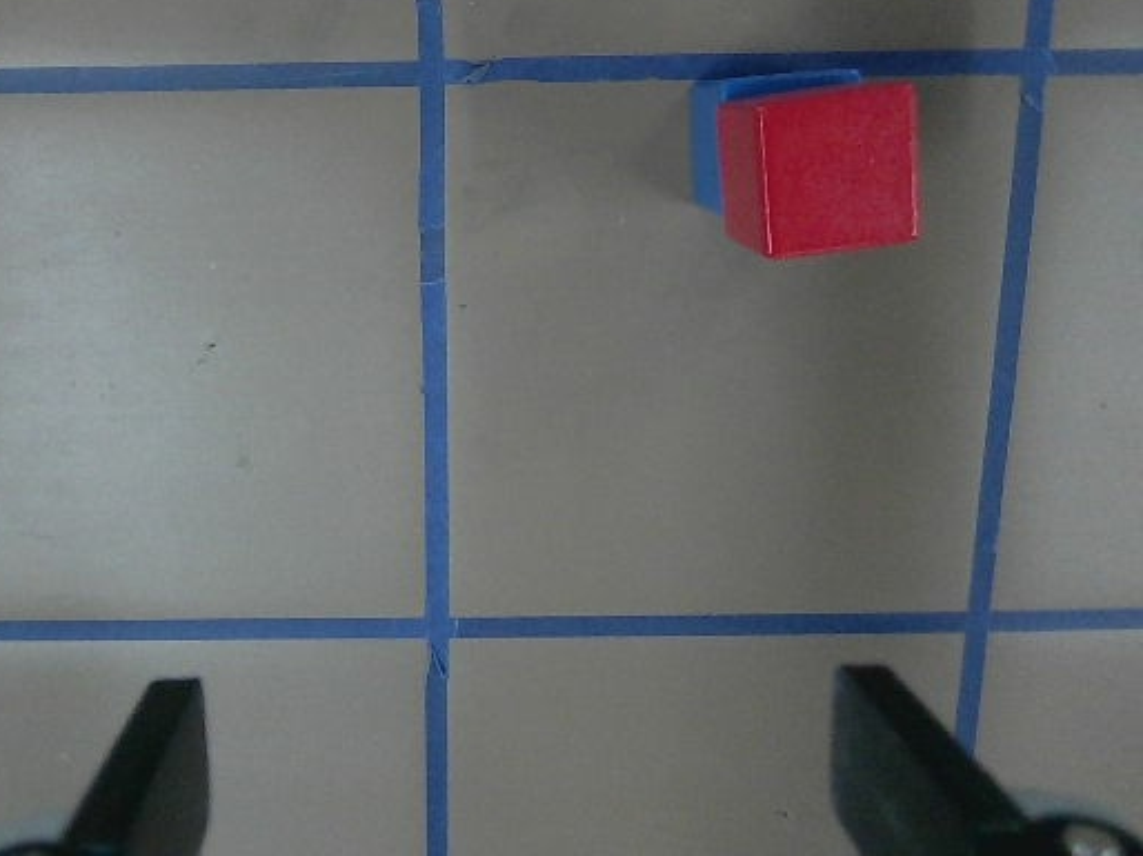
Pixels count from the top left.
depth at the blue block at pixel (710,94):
37.6 cm
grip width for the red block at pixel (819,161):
6.3 cm
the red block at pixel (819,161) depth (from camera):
32.0 cm
